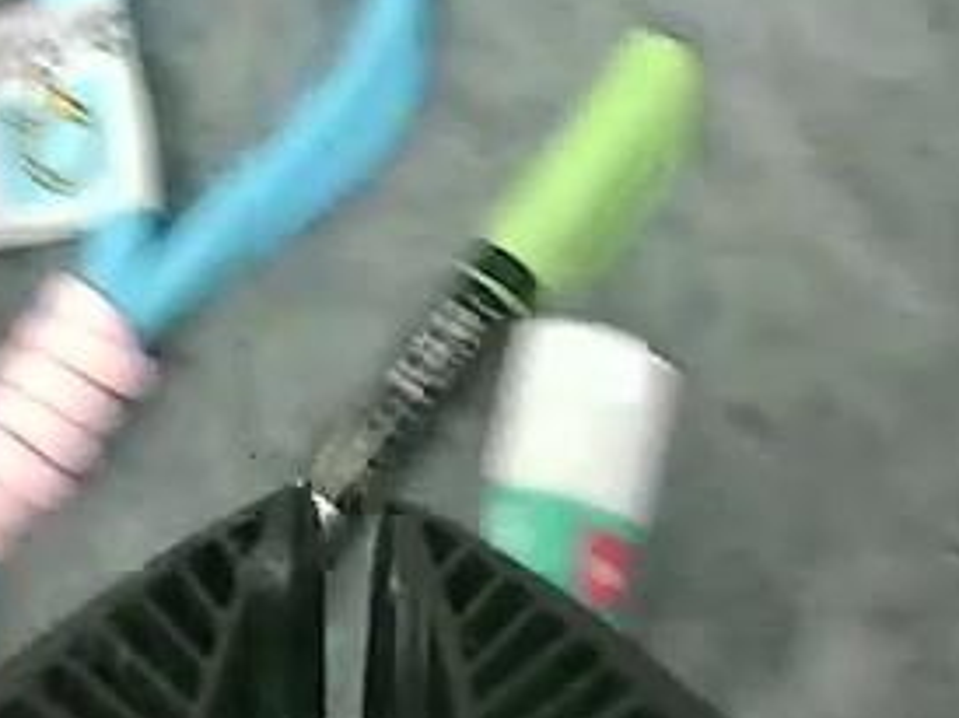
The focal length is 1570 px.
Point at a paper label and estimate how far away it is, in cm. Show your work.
Position in the image: (29, 89)
Edge pixels: (12, 7), (67, 235)
Apparent size = sqrt((67 - 12)^2 + (235 - 7)^2) = 235 px
True size ≈ 3.3 cm
Depth = focal length * true size / apparent size = 1570 * 3.3 / 235 = 22.0 cm
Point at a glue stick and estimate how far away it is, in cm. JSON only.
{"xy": [582, 404], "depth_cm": 20.3}
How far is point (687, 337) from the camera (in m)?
0.222
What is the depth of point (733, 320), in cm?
22.4
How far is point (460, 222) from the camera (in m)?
0.221
